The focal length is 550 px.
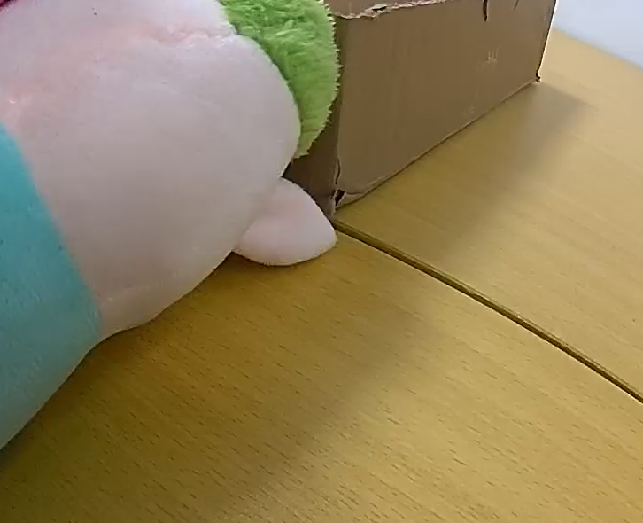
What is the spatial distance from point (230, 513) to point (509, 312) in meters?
0.119

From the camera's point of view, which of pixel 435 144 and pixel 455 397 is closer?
pixel 455 397

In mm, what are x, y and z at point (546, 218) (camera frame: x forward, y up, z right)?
(243, 25, 106)

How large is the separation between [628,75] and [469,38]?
527 mm

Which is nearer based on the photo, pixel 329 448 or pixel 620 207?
pixel 329 448

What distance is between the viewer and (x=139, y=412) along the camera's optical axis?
0.134 meters

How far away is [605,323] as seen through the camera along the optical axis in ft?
0.619

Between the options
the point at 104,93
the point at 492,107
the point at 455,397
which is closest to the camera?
the point at 104,93

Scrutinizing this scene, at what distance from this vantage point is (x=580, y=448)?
14.1 cm

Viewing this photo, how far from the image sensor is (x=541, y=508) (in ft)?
0.408

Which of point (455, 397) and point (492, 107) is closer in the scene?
point (455, 397)

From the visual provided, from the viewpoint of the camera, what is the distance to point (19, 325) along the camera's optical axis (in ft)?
0.276

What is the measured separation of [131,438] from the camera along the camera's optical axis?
0.417 feet

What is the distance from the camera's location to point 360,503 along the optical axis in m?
0.120

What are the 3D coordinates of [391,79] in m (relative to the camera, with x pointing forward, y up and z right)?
(0.201, 0.071, 0.028)

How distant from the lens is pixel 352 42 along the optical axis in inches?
6.57

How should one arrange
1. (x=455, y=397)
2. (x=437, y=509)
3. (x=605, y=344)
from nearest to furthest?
(x=437, y=509) → (x=455, y=397) → (x=605, y=344)

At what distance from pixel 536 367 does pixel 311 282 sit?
0.259 ft

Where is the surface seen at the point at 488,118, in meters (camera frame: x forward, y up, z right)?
(0.336, 0.097, 0.108)

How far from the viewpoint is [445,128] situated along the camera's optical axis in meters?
0.277

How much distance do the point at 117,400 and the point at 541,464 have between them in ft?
0.390

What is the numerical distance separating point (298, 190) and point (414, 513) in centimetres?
10.9

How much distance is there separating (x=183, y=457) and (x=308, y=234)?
0.087 m
